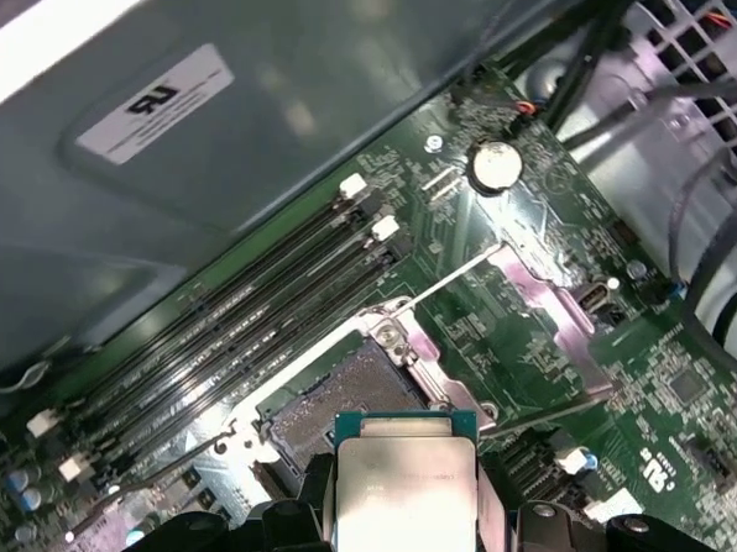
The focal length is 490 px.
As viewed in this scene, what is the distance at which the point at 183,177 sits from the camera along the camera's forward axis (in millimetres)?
128

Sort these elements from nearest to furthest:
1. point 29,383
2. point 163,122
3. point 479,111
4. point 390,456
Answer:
point 163,122 → point 390,456 → point 29,383 → point 479,111

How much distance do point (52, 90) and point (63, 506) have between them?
191mm

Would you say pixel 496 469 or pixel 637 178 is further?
pixel 637 178

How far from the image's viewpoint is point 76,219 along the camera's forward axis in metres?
0.11

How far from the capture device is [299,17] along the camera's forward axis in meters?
0.10

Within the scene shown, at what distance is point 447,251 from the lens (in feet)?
0.68

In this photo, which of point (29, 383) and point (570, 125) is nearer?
point (29, 383)

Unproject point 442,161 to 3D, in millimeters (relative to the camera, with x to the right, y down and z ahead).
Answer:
(31, -49, 208)

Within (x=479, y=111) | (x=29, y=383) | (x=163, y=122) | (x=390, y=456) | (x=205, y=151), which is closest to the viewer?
(x=163, y=122)

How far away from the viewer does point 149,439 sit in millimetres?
201

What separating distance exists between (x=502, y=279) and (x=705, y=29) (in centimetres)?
12.6

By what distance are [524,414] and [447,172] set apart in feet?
0.35

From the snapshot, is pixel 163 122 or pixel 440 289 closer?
pixel 163 122

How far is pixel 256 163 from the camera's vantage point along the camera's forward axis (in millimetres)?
154

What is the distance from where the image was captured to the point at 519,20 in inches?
7.96

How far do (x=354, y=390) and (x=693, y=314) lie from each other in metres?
0.14

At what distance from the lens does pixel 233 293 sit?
20.1 cm

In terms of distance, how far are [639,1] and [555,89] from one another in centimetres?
4.8

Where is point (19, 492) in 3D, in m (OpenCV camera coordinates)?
(-0.142, 0.088, 0.199)

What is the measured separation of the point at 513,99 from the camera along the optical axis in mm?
209

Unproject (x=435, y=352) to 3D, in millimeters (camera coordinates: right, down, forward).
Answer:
(26, 30, 190)

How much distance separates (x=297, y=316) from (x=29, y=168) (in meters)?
0.13
